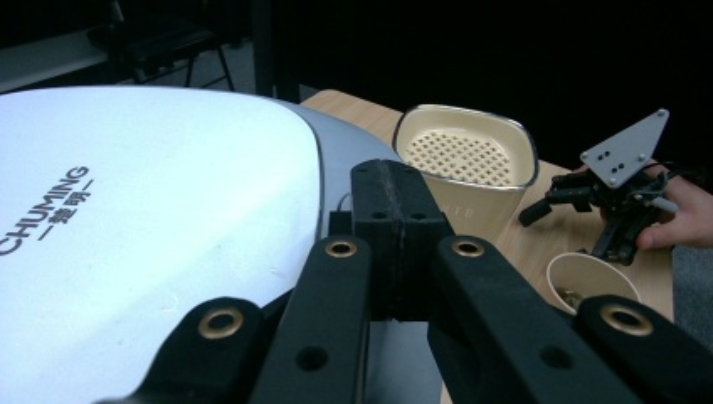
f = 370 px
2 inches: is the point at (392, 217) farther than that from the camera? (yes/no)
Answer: Yes.
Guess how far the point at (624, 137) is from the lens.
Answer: 14.3 inches.
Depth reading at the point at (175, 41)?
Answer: 60.9 inches.
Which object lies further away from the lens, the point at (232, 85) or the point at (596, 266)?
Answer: The point at (232, 85).
